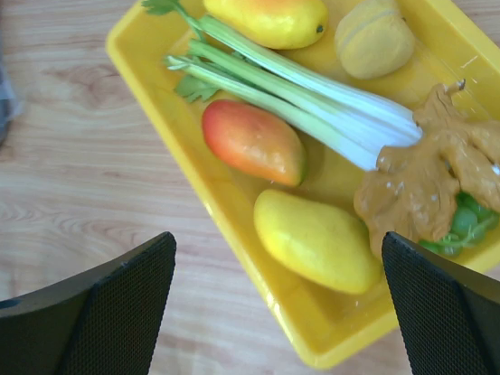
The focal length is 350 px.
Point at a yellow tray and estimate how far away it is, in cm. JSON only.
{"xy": [326, 324], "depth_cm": 29.8}
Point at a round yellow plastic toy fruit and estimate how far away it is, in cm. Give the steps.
Pixel: (374, 40)
Edges: (355, 7), (389, 72)
Span in the image = sqrt((389 - 355)^2 + (72 - 7)^2) = 73 px
True span: about 5.8 cm
Depth = focal length * true span / span in the image = 350 * 5.8 / 73 = 27.8 cm
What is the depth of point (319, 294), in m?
0.32
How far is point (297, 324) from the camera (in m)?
0.27
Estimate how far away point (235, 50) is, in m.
0.34
